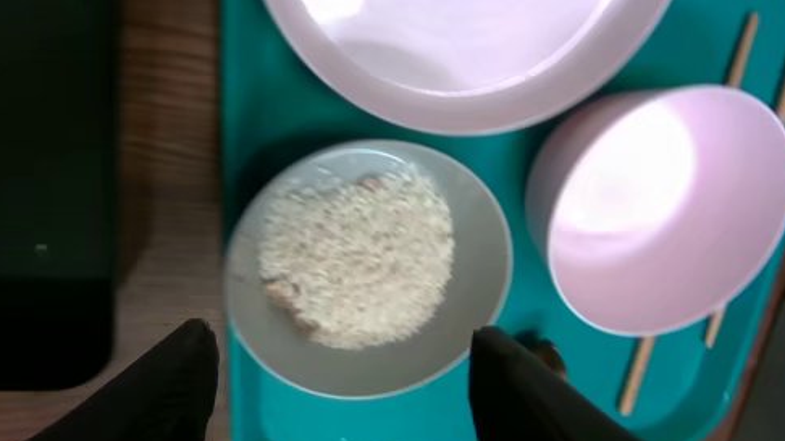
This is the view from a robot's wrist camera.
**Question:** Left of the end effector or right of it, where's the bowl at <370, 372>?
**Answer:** Right.

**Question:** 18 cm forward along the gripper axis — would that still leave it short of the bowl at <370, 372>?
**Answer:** No.

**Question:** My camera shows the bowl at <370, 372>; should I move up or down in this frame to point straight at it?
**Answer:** Down.

